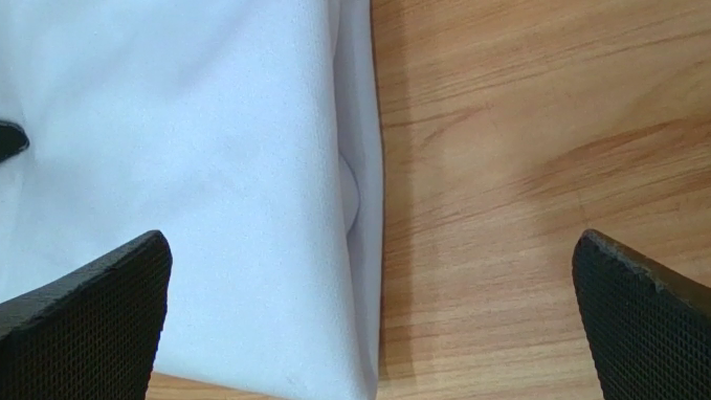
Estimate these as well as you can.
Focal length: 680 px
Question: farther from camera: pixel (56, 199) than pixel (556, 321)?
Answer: yes

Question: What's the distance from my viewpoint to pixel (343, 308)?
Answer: 248 millimeters

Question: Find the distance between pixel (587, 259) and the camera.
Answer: 142 millimeters

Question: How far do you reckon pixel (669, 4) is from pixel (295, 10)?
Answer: 125 millimeters

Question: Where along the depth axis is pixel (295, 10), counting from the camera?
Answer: 242 millimeters

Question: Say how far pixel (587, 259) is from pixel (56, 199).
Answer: 275 millimeters

